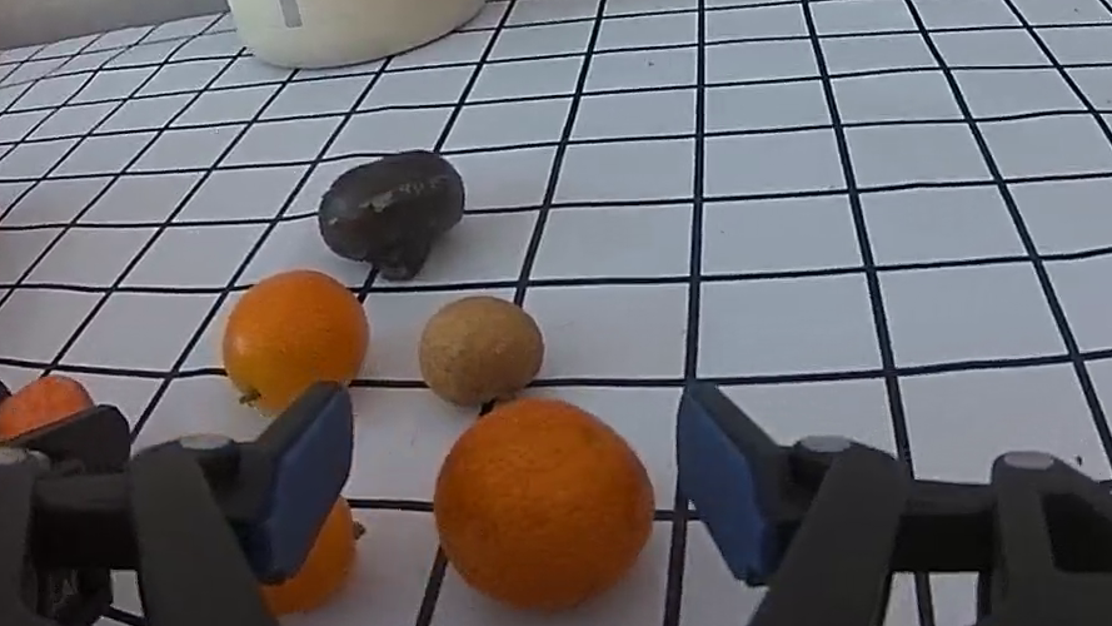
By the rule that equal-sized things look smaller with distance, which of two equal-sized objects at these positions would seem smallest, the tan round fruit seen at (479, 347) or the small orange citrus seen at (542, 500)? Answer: the tan round fruit
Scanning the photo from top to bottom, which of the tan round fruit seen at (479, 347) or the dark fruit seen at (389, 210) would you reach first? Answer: the dark fruit
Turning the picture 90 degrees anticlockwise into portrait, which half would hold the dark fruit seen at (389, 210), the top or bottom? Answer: bottom
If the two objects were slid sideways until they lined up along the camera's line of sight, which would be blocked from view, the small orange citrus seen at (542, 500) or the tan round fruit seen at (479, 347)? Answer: the tan round fruit
